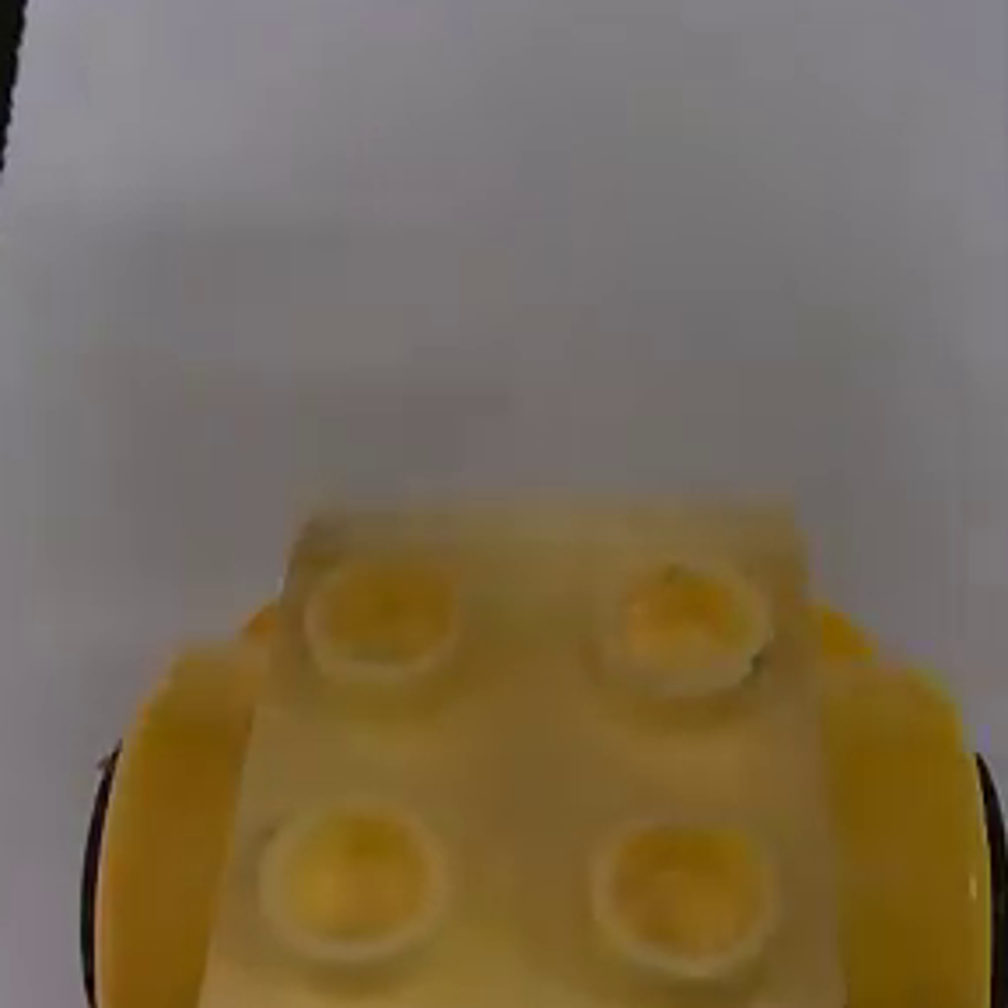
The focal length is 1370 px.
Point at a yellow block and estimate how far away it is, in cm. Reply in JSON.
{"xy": [523, 939], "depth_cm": 7.6}
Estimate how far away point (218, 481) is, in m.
0.142
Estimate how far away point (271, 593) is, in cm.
13.4
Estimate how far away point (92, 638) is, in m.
0.133
